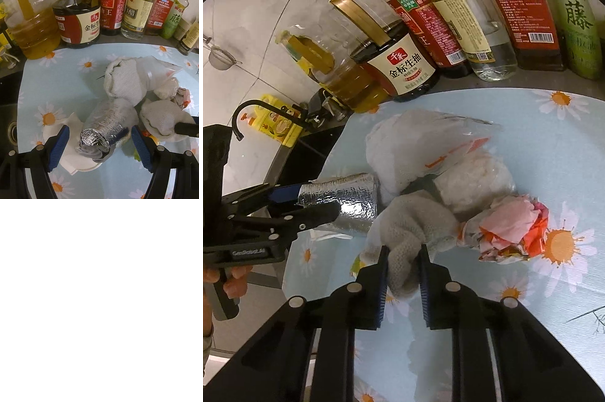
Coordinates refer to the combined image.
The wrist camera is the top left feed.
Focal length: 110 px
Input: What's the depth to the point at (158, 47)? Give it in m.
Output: 0.242m
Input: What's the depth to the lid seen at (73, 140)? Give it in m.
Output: 0.125m
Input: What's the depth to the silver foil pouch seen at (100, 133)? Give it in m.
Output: 0.095m
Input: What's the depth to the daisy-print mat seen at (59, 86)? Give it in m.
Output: 0.198m
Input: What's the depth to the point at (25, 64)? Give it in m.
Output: 0.214m
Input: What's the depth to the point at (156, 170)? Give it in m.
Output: 0.049m
